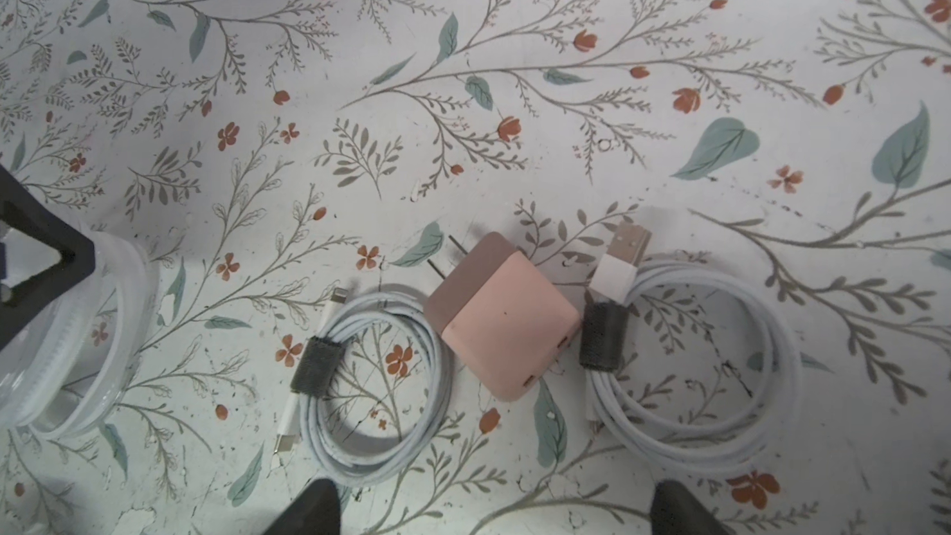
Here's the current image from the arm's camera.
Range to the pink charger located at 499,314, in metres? 0.157 m.
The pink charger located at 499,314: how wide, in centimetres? 4.9 cm.
